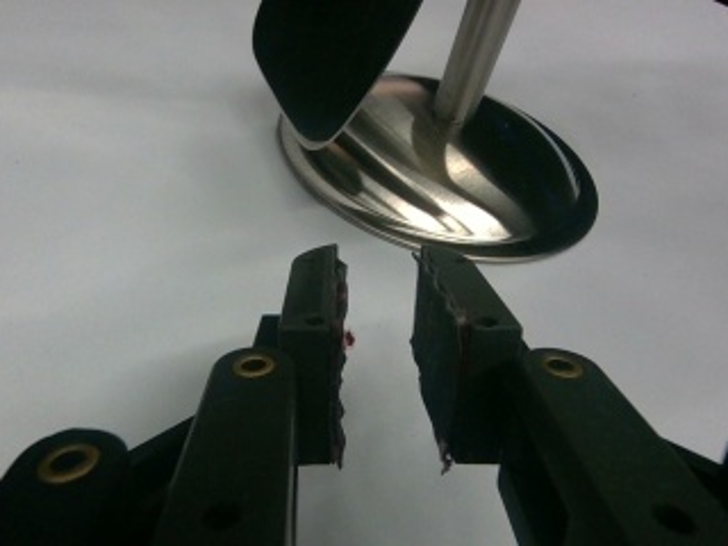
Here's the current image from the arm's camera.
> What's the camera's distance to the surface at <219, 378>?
About 6.9 centimetres
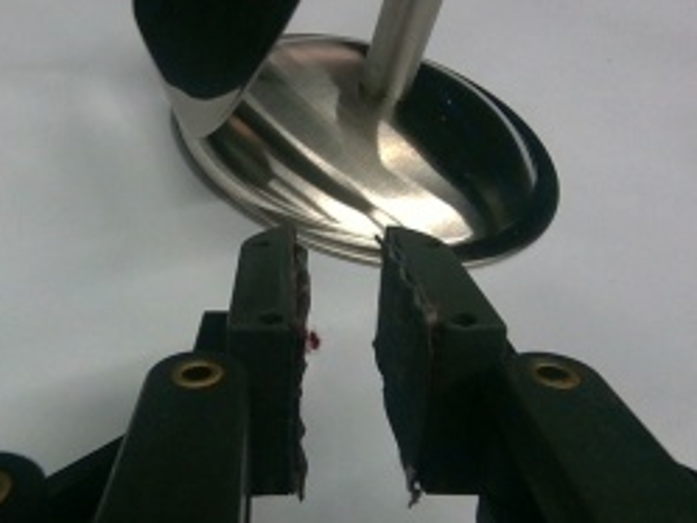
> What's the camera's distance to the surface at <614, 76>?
About 33.5 centimetres
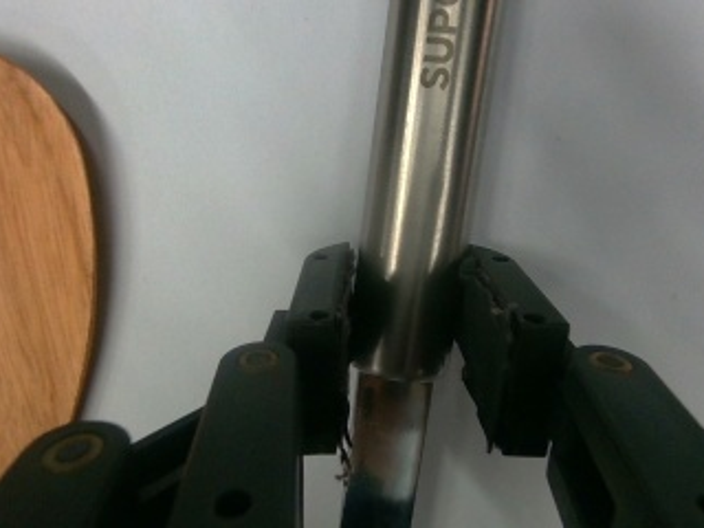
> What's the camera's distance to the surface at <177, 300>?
About 11.9 centimetres
